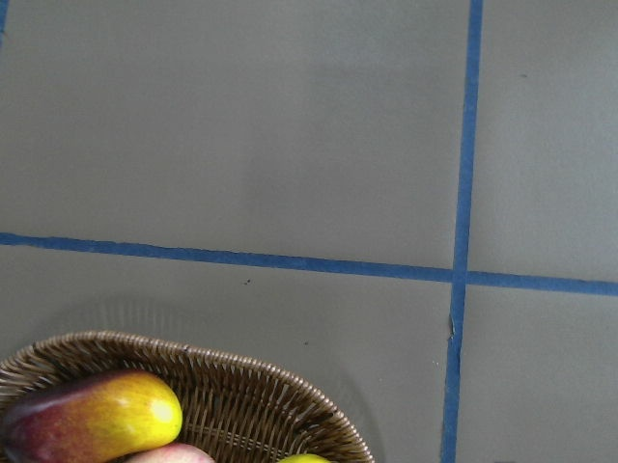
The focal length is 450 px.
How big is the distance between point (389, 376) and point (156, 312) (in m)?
0.185

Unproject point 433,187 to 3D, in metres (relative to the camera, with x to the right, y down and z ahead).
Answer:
(0.094, -0.033, 0.342)

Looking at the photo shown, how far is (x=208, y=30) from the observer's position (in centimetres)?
36.9

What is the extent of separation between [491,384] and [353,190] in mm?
176

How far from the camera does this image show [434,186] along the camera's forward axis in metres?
0.342

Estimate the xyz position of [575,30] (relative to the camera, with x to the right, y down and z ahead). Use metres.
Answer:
(0.207, -0.156, 0.345)

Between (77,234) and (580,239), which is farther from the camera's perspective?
(77,234)

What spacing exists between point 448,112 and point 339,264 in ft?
0.478

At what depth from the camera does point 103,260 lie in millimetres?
357

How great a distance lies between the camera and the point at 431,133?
1.137ft

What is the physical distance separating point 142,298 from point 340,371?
164 mm

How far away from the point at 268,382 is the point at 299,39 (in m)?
0.267

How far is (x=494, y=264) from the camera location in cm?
33.3

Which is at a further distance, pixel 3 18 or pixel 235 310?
pixel 3 18

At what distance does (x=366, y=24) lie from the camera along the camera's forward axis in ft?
1.178

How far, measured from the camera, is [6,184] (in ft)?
1.212

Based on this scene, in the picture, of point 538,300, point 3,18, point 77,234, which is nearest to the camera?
point 538,300

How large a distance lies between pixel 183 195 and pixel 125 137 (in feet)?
0.231

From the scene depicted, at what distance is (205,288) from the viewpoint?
348 millimetres

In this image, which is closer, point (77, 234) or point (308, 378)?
point (308, 378)

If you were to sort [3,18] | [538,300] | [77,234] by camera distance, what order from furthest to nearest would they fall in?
[3,18] > [77,234] > [538,300]

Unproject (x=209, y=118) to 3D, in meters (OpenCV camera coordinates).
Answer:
(-0.082, -0.091, 0.362)

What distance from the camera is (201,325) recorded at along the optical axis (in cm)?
34.6
